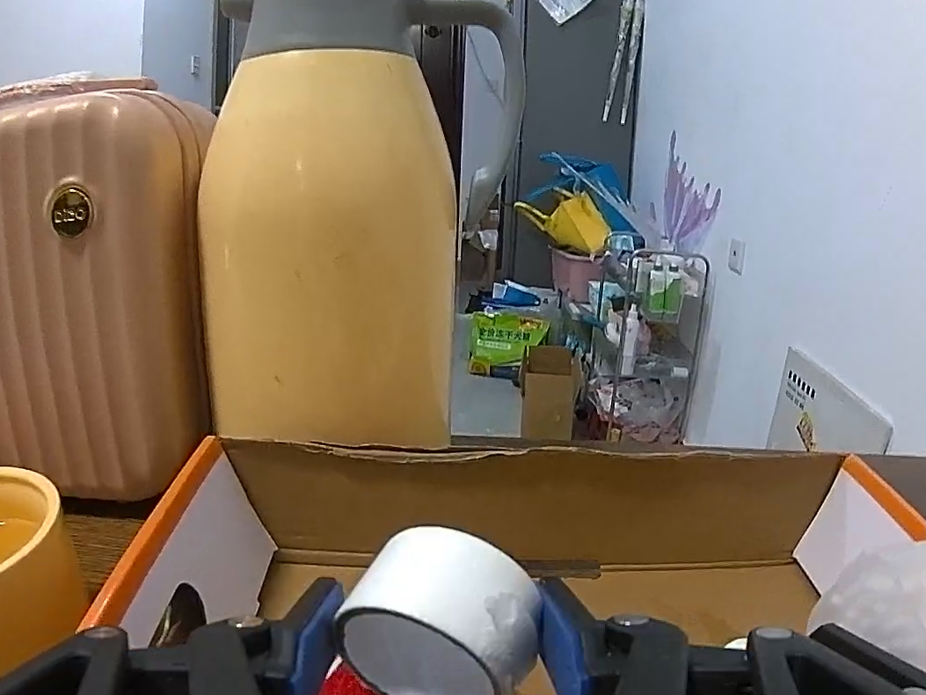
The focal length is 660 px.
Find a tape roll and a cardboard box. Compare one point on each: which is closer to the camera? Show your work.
Tape roll: at (441, 624), depth ≈ 12.1 cm
Cardboard box: at (548, 370), depth ≈ 206.0 cm
Compare the depths: 12.1 < 206.0
Closer to the camera: tape roll
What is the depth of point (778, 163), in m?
1.336
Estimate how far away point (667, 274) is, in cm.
169.3
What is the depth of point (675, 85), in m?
2.001
